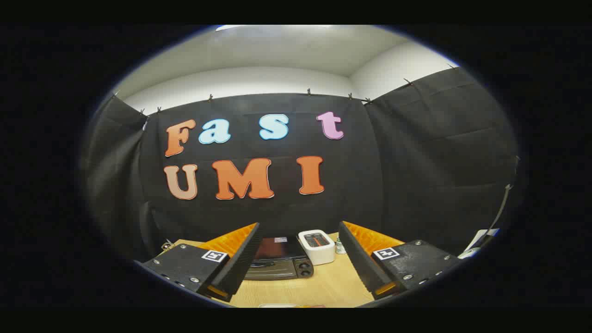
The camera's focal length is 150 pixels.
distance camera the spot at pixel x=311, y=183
96.5 cm
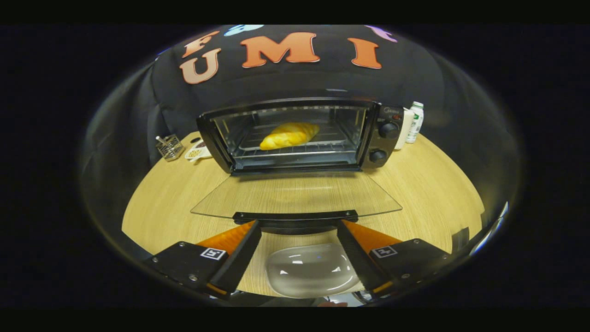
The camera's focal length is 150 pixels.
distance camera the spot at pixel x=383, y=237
9.8 cm
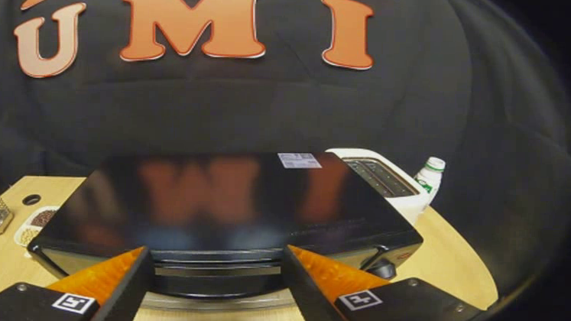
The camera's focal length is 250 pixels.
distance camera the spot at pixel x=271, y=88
66.5 cm
